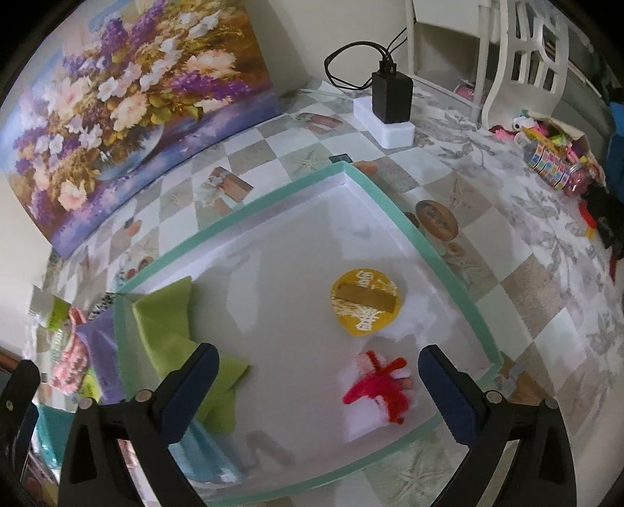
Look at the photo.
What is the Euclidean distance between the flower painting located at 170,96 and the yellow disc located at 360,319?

Approx. 0.433 meters

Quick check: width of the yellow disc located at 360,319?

Approx. 0.049 meters

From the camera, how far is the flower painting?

Approx. 0.255 meters

